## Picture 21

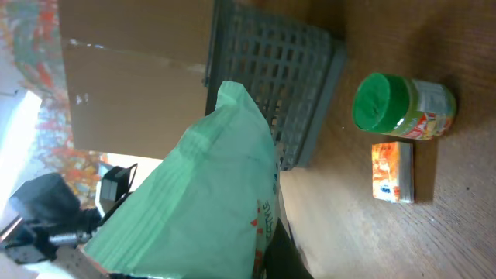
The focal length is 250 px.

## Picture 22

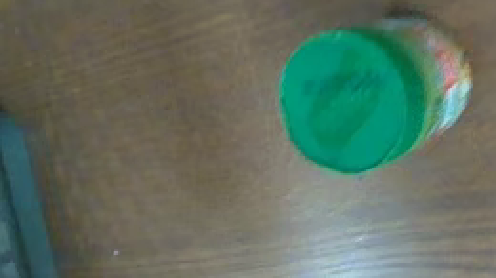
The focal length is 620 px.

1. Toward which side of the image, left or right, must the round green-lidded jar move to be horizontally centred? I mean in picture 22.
left
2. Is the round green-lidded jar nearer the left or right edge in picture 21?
right
